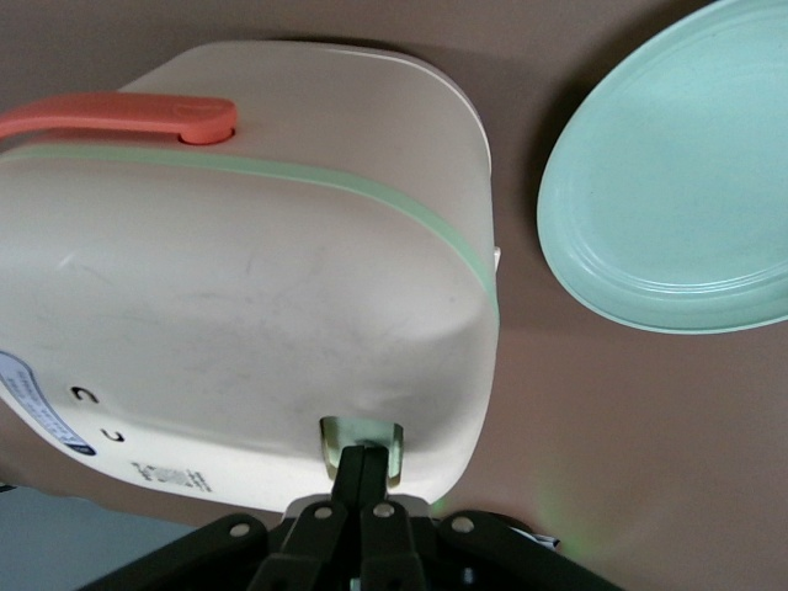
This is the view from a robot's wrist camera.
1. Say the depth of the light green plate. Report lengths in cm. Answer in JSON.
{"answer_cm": 27.1}
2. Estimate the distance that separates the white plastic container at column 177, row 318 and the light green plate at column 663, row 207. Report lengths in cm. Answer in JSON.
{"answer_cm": 26.2}
